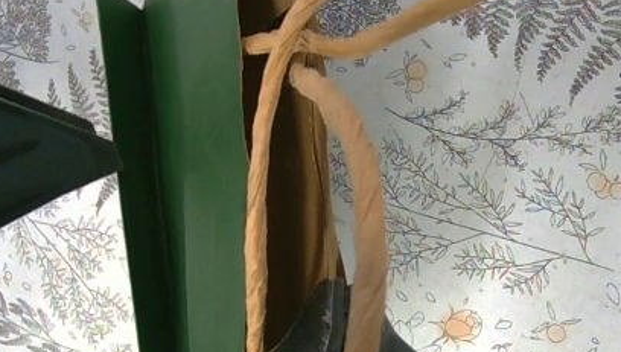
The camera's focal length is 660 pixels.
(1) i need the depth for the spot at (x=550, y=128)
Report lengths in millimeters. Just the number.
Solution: 317
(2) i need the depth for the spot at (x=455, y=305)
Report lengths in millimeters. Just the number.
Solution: 336
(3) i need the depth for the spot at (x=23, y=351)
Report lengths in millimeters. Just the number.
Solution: 448
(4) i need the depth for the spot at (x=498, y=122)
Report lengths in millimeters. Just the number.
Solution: 326
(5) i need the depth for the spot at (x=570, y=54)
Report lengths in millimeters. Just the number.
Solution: 312
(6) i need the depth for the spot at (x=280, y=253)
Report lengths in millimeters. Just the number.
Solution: 150
